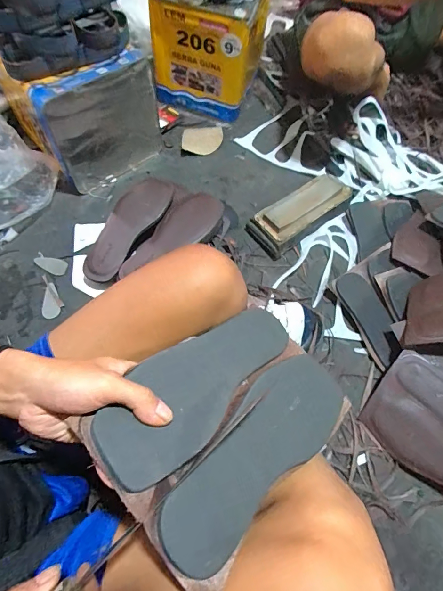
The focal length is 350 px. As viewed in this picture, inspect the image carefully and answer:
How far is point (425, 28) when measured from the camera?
0.831 metres

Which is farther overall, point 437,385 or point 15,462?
point 437,385

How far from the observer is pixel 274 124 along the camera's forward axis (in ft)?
3.021

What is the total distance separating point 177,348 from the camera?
0.348 metres

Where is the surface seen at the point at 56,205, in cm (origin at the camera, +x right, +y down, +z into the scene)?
(-36.7, -20.4, 76.5)

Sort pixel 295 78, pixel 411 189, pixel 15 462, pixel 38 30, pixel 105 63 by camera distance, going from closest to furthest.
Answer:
pixel 15 462 → pixel 38 30 → pixel 105 63 → pixel 411 189 → pixel 295 78

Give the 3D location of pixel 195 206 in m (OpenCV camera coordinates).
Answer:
(-0.053, -0.185, 0.705)

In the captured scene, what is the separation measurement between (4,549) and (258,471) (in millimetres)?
235

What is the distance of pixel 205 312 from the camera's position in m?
0.375

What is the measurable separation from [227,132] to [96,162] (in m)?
0.345

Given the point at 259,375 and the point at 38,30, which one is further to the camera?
the point at 38,30

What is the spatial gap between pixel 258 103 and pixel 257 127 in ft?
0.306

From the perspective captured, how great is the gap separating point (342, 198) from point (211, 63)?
440mm

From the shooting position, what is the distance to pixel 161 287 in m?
0.367

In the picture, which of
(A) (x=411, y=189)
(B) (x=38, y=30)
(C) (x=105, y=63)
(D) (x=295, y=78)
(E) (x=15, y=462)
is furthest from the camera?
(D) (x=295, y=78)

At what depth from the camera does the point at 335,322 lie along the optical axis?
27.42 inches

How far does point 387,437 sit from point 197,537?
1.468 ft

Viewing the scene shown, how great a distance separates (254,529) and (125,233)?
1.815 feet

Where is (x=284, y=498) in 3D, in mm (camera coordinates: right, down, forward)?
(56, 178, 324)

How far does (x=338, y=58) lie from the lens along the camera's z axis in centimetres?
59.9

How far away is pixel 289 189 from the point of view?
0.827 metres

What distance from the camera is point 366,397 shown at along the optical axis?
0.639m
